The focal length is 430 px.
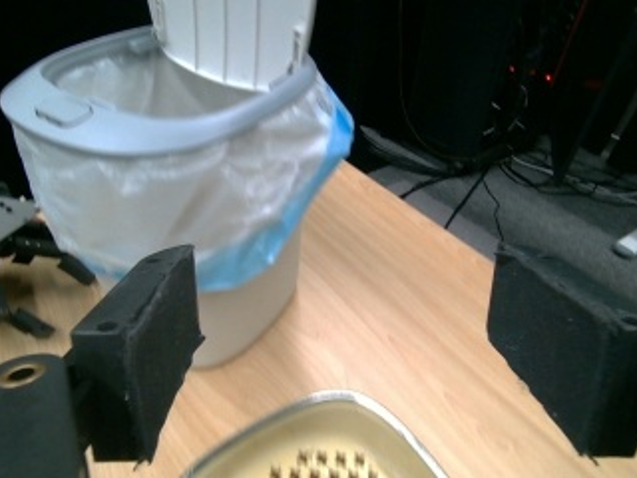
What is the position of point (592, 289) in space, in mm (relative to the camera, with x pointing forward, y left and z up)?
(75, -47, -9)

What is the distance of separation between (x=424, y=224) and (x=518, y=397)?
0.25 meters

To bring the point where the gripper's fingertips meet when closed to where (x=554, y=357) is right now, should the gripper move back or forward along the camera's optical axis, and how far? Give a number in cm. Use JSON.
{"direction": "back", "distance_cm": 3.4}

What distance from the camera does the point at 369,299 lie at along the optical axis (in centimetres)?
48.4

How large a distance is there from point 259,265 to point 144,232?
7.7 cm

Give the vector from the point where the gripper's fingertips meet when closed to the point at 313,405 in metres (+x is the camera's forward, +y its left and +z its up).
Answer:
(0.140, 0.009, -0.091)

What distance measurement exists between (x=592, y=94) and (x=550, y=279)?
1.74 meters

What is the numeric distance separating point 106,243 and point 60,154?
0.07 m

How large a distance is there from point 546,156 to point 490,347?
189.0 centimetres

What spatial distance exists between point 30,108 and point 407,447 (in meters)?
0.30

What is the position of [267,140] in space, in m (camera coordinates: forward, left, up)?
(0.277, 0.033, 0.063)

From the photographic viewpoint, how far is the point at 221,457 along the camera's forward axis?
0.750 feet

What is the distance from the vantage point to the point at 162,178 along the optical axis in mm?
244

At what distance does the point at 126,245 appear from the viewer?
0.28m

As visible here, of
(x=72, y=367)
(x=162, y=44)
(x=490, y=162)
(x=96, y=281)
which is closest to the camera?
(x=72, y=367)

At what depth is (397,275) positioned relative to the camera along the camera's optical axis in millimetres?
514

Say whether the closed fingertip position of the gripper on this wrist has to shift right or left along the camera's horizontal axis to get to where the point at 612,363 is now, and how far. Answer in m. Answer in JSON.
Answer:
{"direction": "right", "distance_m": 0.039}

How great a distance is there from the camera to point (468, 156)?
1.77m

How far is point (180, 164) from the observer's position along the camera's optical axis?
0.805ft

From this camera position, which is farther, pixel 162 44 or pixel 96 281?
pixel 96 281

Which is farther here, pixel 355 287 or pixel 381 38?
pixel 381 38

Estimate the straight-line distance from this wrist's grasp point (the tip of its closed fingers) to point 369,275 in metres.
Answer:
0.40

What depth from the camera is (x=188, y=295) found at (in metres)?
0.09

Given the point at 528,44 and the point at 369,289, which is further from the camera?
the point at 528,44

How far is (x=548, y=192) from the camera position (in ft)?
6.02

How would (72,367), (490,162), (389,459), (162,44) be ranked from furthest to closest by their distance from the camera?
(490,162), (162,44), (389,459), (72,367)

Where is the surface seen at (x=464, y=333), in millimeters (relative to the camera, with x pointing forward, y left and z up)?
(457, -153, -99)
